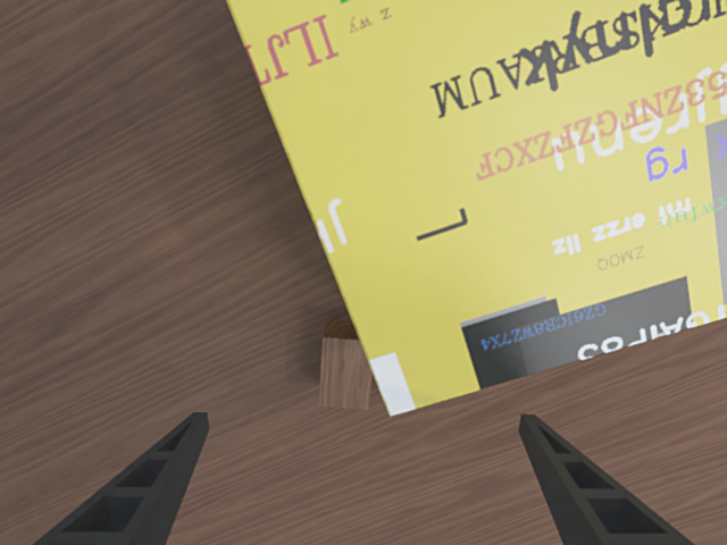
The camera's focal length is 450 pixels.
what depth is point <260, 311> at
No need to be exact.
214 millimetres.

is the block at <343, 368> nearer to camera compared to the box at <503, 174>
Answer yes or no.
No.

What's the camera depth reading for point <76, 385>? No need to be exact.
227 millimetres.

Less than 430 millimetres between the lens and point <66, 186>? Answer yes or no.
Yes.

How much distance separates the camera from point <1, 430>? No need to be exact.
235 millimetres.

